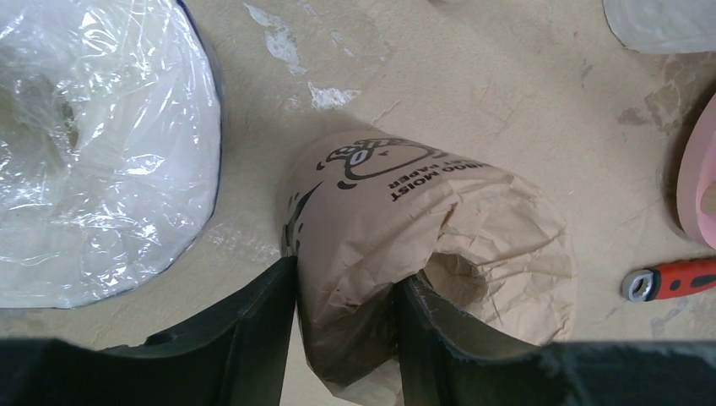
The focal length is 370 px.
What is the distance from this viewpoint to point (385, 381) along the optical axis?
12.5 centimetres

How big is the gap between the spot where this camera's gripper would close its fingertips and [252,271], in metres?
0.10

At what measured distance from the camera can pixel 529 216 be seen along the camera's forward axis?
0.417 ft

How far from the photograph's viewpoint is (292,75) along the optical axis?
20.2cm

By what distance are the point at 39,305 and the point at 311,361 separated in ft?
0.26

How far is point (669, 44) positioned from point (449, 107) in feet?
0.51

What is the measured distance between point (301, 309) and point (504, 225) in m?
0.07

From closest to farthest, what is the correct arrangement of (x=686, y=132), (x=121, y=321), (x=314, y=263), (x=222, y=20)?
(x=314, y=263)
(x=222, y=20)
(x=121, y=321)
(x=686, y=132)

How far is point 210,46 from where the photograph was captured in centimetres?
18.5

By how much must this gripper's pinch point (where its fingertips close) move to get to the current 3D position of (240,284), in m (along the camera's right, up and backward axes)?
(-0.069, -0.026, -0.079)

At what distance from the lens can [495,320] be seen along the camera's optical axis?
0.13 metres

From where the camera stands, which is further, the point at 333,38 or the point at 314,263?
the point at 333,38

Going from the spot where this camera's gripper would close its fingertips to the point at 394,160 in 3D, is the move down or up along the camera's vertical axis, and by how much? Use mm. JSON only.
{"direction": "up", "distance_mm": 41}

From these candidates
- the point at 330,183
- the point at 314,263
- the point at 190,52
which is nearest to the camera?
the point at 190,52

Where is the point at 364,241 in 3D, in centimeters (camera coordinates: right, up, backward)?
(0.0, -1.1, -11.0)

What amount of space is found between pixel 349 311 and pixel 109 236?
7.2cm

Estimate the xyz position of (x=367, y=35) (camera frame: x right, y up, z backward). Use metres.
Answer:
(0.003, 0.097, -0.208)

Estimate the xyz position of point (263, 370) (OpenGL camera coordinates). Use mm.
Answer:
(-25, -41, -89)

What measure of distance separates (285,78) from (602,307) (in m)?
0.35

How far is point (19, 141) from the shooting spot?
0.291 feet

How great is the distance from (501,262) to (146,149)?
0.12 m

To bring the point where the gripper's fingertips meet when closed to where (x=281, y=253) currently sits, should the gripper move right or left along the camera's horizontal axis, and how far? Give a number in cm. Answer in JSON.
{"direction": "left", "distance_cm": 4.0}

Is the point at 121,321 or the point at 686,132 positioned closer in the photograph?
the point at 121,321

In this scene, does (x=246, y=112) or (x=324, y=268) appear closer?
(x=324, y=268)

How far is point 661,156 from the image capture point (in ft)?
1.03

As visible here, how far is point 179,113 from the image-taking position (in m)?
0.10

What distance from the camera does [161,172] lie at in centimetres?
10.0
